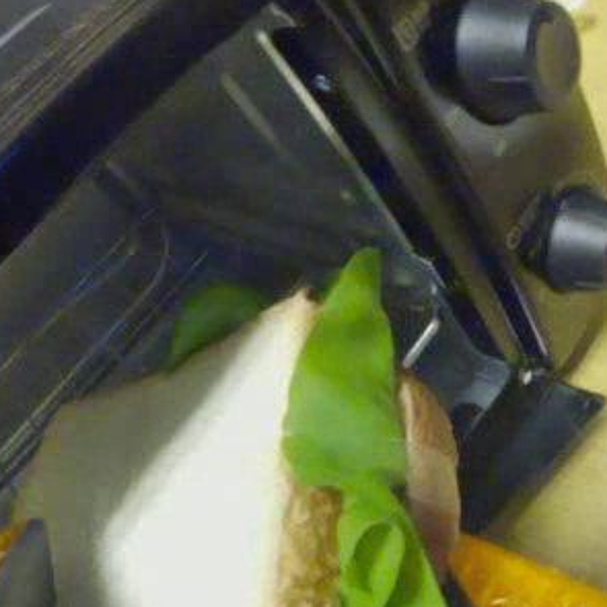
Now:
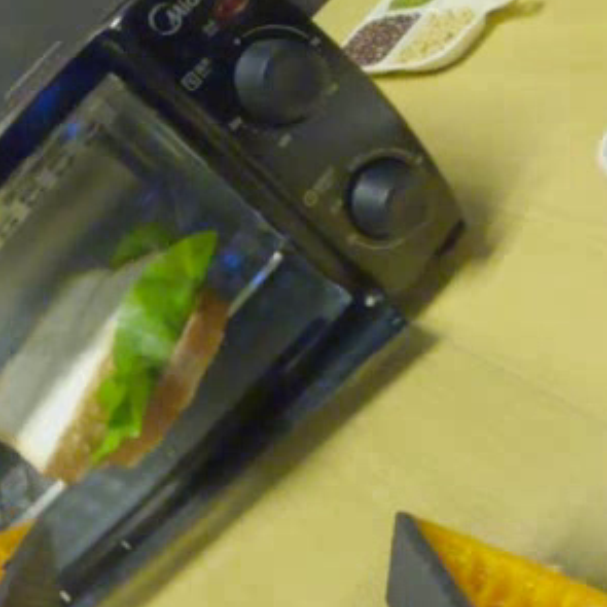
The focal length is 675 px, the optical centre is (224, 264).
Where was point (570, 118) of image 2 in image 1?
out of view
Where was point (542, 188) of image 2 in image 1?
out of view
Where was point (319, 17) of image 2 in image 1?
hidden
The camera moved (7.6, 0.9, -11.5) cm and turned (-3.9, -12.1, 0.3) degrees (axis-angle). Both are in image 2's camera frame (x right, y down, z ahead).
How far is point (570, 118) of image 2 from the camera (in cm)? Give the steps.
Same point in image 1: out of view, so can't triangulate
Estimated depth ≈ 31.6 cm
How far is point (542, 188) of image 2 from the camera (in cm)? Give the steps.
Same point in image 1: out of view, so can't triangulate
Estimated depth ≈ 30.1 cm
